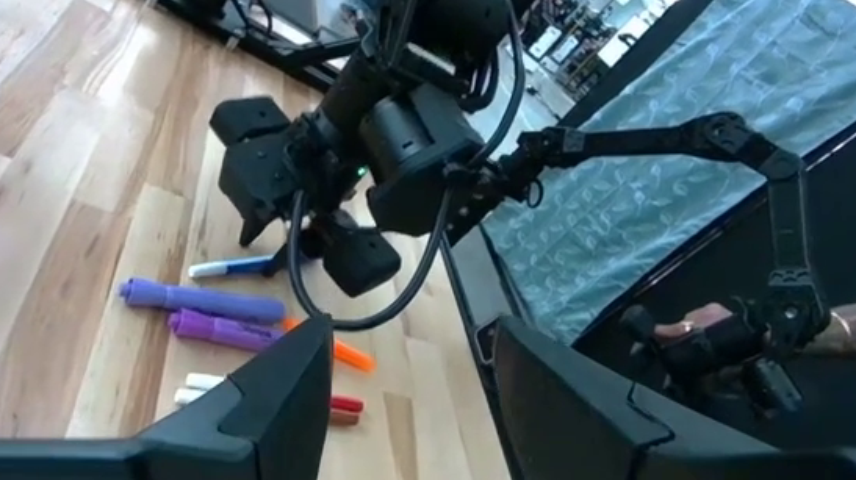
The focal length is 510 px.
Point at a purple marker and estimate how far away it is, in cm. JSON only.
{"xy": [143, 291], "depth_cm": 34.3}
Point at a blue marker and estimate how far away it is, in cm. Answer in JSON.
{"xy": [237, 266], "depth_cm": 41.2}
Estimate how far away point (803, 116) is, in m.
1.81
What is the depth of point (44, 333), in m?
0.30
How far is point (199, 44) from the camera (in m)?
0.64
